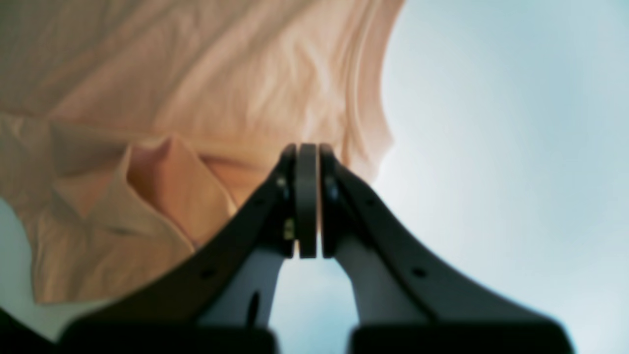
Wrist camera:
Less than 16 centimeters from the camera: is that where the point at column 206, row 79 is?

no

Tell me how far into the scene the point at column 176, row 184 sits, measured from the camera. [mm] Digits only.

198

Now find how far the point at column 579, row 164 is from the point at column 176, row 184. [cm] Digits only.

27.0

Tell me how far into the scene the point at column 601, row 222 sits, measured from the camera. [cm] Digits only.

16.0

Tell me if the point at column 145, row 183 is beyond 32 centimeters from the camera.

no

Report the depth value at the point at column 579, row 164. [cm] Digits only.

16.6

